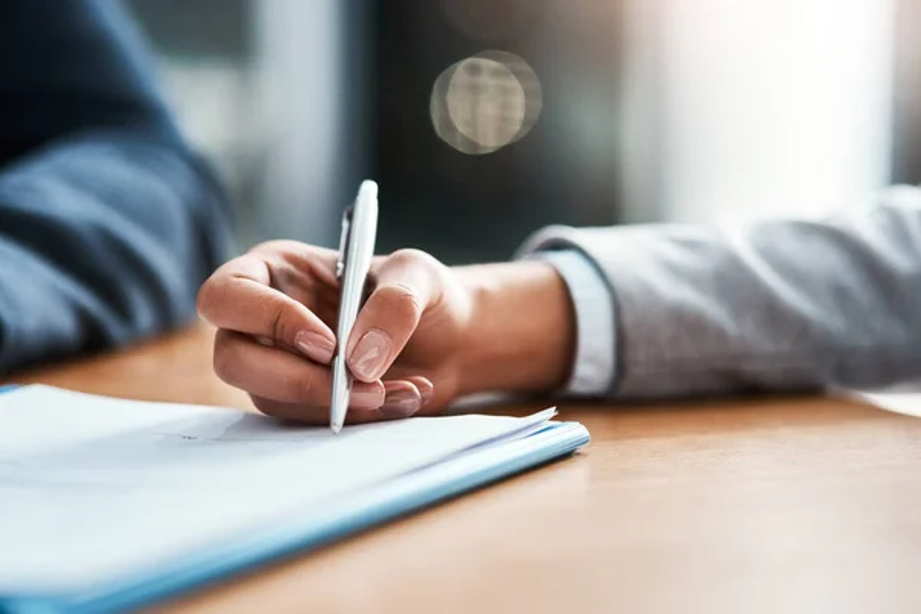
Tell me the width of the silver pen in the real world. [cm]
1.2 cm
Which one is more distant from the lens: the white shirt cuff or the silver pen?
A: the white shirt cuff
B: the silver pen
A: the white shirt cuff
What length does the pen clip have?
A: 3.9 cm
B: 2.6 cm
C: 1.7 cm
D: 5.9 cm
A: 3.9 cm
